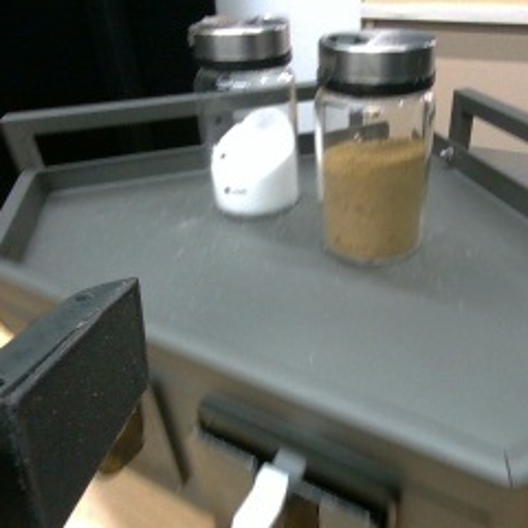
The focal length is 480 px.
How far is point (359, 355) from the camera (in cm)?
19.7
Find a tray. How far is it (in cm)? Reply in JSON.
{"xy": [298, 306], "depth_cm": 22.5}
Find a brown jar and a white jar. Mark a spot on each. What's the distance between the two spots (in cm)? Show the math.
Brown jar: at (375, 155), depth ≈ 22.8 cm
White jar: at (254, 122), depth ≈ 27.1 cm
Difference across the image ≈ 7.0 cm
Depth difference = 27.1 - 22.8 = 4.3 cm
Total distance = √(difference across the image² + depth difference²) = √(7.0² + 4.3²) = 8.2 cm
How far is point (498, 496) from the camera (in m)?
0.130
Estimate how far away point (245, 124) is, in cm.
27.0
